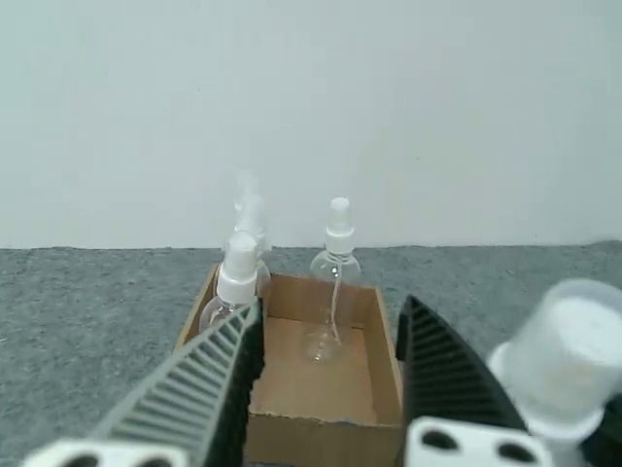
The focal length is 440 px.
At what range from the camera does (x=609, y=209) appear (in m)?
0.741

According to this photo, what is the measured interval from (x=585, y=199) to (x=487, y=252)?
19.5 centimetres

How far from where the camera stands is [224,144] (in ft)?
1.674

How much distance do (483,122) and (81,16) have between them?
0.486 meters

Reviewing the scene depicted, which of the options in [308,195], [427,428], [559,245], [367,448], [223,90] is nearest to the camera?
[427,428]

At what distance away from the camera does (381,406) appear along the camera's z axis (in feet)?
1.132

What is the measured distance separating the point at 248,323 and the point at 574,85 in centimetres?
65.6

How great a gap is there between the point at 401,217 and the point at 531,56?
260 mm

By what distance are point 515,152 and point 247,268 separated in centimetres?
51.5

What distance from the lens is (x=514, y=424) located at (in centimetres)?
8.3

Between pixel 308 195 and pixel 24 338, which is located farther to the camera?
pixel 308 195

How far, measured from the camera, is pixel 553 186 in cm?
68.3

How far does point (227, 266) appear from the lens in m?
0.267

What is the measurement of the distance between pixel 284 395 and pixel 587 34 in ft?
1.899

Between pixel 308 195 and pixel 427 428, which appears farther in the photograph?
pixel 308 195

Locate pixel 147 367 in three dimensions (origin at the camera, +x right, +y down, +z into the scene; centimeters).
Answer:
(-13.7, 11.0, 37.2)

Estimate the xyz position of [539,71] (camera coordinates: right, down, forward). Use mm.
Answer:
(301, -215, 573)

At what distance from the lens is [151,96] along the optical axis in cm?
46.6

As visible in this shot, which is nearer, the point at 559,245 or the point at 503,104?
the point at 503,104

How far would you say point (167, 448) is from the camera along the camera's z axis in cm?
7.3

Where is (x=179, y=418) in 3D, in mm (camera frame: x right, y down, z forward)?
(-24, 34, 82)

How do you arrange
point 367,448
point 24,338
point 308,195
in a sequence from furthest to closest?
point 308,195 > point 24,338 > point 367,448

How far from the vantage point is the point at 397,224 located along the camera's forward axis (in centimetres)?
63.7
